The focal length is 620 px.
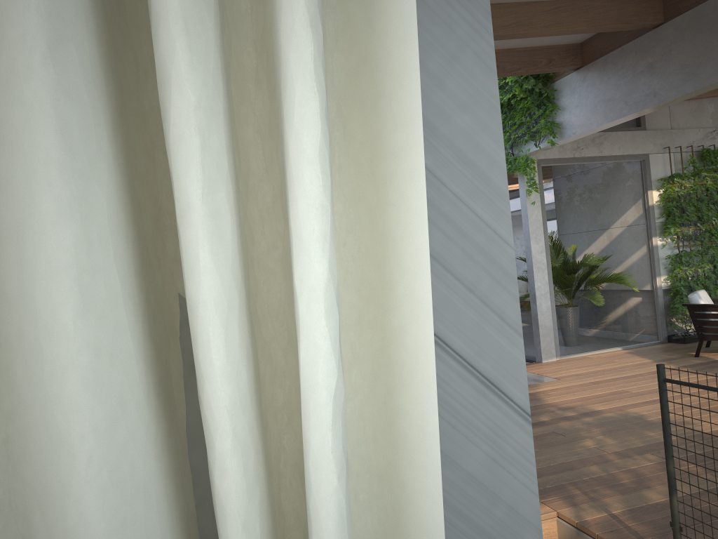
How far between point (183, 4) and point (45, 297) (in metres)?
0.26

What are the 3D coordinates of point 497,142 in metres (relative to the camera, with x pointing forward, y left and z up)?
(0.79, -0.18, 0.16)

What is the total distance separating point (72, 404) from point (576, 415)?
5488 mm

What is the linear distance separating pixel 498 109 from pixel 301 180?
358 mm

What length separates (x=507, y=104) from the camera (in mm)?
8025

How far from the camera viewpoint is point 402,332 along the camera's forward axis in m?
0.63

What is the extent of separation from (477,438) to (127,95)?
0.56 metres

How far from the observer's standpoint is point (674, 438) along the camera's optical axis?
4532 millimetres

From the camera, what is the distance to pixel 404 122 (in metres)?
0.60

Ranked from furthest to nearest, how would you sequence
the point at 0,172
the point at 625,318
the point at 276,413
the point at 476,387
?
1. the point at 625,318
2. the point at 476,387
3. the point at 276,413
4. the point at 0,172

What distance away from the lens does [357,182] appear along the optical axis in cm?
66

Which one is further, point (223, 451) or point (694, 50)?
point (694, 50)

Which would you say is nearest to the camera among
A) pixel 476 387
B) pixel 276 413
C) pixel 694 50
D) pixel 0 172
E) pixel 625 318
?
pixel 0 172

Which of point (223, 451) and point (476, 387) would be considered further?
point (476, 387)

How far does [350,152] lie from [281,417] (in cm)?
29

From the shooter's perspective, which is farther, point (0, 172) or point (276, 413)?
point (276, 413)

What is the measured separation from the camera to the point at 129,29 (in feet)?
2.10

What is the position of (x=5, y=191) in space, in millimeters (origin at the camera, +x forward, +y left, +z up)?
(503, 286, 63)

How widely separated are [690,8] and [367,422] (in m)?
6.05

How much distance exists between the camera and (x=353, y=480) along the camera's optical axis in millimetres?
660

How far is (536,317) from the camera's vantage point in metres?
8.14

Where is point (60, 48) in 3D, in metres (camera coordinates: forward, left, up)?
(0.48, 0.23, 0.17)

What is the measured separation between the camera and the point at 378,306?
65 centimetres
